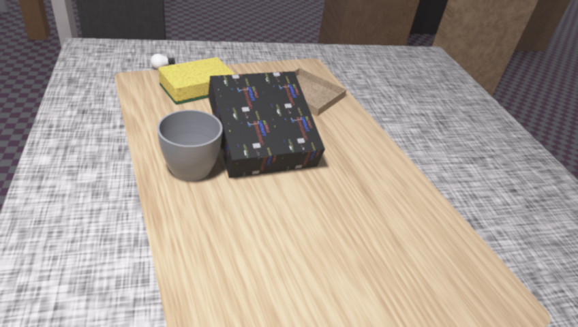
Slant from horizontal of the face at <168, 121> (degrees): 87 deg
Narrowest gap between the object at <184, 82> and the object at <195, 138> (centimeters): 12.4 centimetres
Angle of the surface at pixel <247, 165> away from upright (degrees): 16 deg
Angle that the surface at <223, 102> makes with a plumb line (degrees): 74 deg
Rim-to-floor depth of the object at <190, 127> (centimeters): 6.8 centimetres
